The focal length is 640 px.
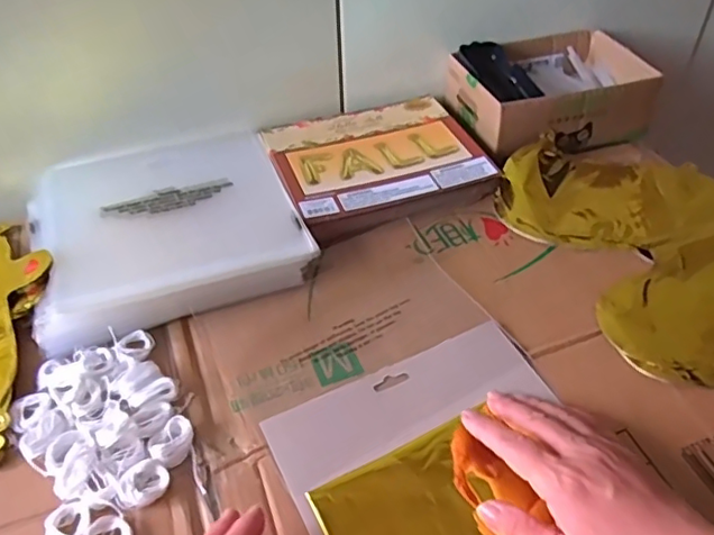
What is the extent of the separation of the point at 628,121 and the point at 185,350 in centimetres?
49.6

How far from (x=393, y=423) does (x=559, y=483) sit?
0.123 m

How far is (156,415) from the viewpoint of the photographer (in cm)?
44.3

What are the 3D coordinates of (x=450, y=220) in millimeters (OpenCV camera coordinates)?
(88, -44, 599)

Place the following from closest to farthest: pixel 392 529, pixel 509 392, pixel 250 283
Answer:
pixel 392 529 < pixel 509 392 < pixel 250 283

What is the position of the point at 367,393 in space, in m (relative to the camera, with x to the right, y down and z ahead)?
(0.008, 0.090, 0.455)

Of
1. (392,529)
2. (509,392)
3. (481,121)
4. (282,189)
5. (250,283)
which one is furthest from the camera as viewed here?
(481,121)

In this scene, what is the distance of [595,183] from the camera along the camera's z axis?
0.635 meters

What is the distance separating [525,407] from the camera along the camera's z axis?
0.418 metres

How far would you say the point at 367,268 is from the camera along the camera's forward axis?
0.556m

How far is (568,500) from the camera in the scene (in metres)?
0.346

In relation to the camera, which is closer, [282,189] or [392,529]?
[392,529]

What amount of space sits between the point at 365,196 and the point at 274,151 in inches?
4.59

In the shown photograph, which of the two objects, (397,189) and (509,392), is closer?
(509,392)

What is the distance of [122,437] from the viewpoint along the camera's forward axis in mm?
420

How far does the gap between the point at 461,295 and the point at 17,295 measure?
357 mm

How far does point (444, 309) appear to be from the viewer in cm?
50.9

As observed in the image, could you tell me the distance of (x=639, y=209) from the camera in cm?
59.5

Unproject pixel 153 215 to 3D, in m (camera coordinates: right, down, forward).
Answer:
(-0.183, -0.047, 0.573)

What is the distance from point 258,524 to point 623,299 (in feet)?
1.103

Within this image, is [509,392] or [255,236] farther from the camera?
[255,236]

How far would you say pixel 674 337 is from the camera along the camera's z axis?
1.581 feet

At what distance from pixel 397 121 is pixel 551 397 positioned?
1.156 ft
